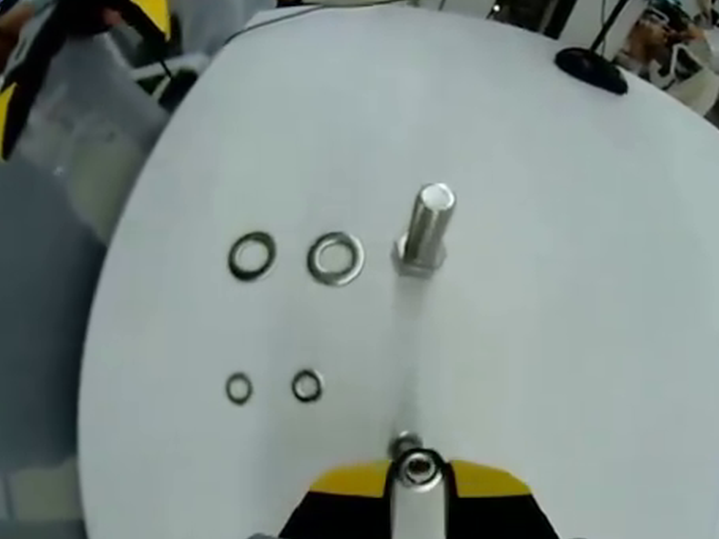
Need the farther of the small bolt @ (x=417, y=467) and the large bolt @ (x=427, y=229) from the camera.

the large bolt

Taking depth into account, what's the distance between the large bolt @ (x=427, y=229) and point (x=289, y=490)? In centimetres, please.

16.2 centimetres

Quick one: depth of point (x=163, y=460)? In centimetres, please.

16.3 centimetres

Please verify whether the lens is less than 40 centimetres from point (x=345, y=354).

yep

